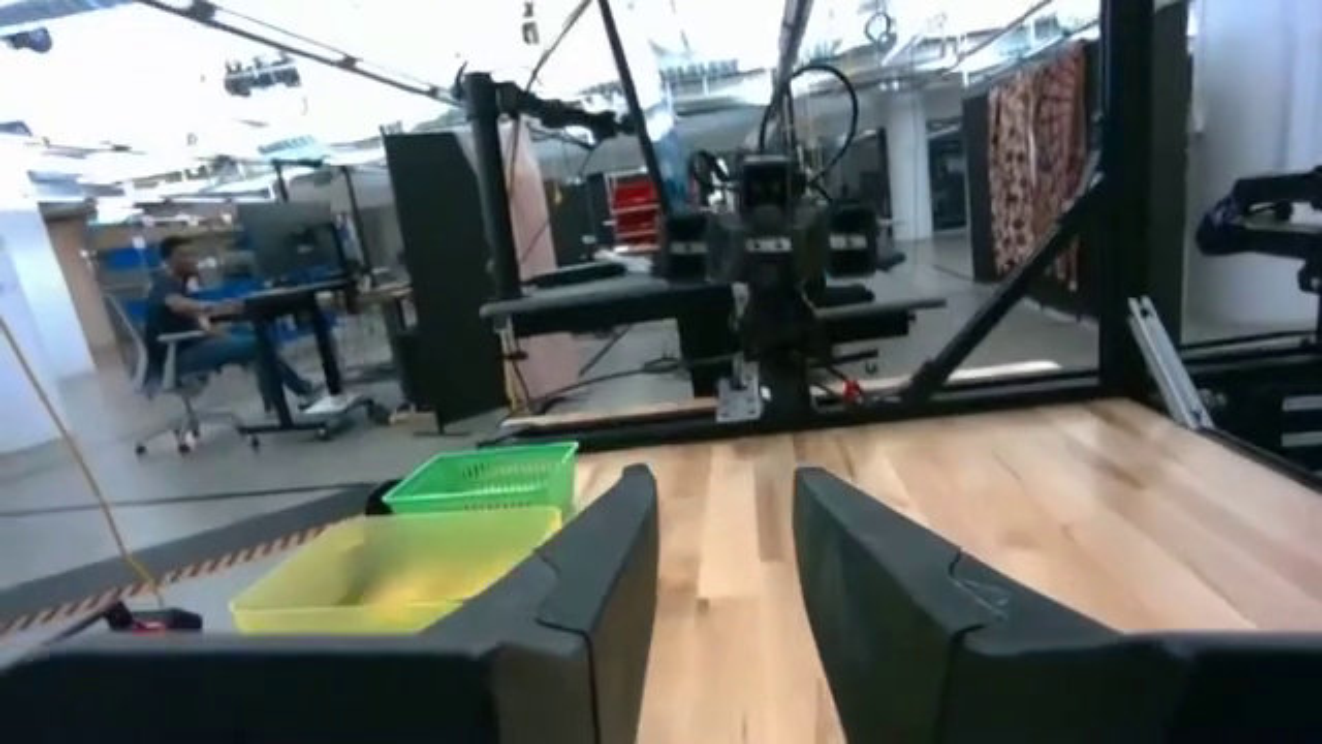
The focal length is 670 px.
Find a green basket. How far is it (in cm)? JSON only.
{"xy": [511, 468], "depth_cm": 66.6}
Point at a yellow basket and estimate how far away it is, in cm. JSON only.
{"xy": [387, 571], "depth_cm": 51.5}
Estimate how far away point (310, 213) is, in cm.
431.9
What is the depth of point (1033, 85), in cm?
424.0
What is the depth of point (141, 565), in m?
2.782
